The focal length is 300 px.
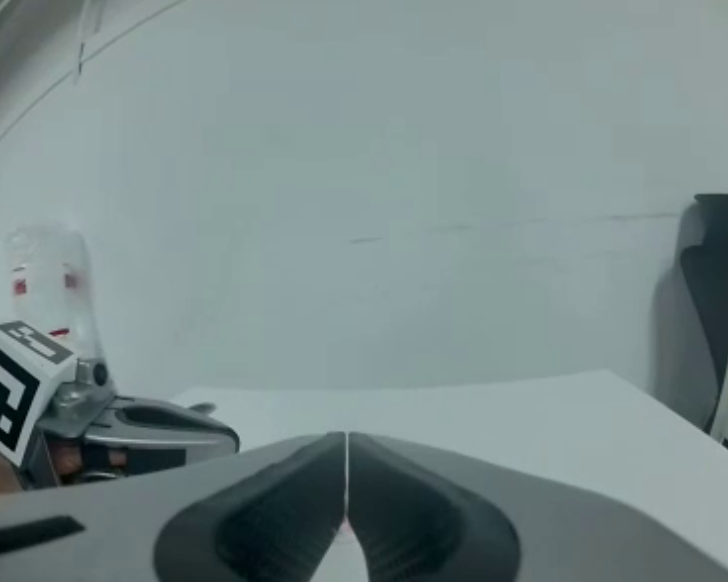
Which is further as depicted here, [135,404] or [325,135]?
[325,135]

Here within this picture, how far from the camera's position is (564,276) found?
2.384ft

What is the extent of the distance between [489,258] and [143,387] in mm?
1281

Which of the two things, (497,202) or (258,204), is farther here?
(258,204)

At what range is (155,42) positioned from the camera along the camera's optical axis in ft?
2.668

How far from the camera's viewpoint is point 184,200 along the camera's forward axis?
855 millimetres

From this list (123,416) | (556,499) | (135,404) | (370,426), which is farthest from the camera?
(370,426)

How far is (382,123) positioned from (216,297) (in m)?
0.712

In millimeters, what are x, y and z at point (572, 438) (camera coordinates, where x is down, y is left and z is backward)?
(195, -276, -329)

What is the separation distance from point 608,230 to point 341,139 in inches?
30.97

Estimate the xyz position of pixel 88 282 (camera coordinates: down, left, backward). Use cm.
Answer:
(-3.2, 113.8, -96.3)

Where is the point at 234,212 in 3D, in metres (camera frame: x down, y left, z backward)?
(-0.234, 0.388, -0.834)

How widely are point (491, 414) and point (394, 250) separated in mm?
476

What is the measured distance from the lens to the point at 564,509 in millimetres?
61

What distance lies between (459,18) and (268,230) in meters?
0.863

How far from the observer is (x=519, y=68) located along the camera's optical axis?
2.236 feet

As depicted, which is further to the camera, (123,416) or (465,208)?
(465,208)

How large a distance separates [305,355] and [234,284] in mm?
304

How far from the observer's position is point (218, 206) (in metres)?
0.839

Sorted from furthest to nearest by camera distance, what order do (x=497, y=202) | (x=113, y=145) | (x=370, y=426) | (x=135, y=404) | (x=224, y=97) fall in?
1. (x=113, y=145)
2. (x=224, y=97)
3. (x=497, y=202)
4. (x=370, y=426)
5. (x=135, y=404)

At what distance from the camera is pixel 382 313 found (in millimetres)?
804

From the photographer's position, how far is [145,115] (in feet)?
2.781

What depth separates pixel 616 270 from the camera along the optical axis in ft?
2.301
